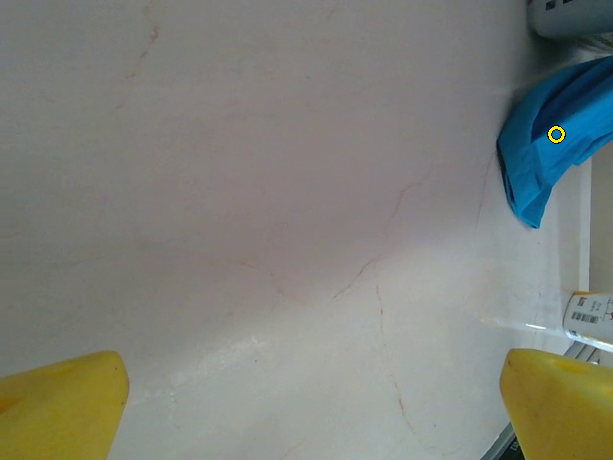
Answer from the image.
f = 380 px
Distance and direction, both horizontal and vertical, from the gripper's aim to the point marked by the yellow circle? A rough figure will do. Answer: 0.20 m right, 0.01 m up
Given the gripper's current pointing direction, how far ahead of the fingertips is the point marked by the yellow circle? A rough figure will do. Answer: 0.25 m
